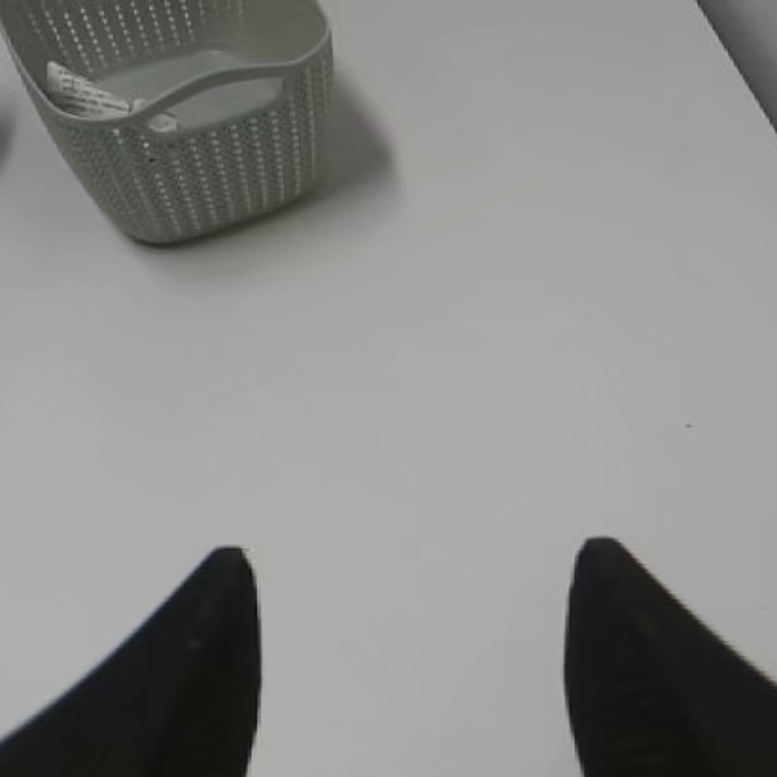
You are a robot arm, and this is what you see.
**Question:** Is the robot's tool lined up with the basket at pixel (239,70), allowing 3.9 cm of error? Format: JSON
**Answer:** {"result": false}

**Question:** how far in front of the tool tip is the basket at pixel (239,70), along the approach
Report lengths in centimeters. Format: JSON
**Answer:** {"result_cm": 36.9}

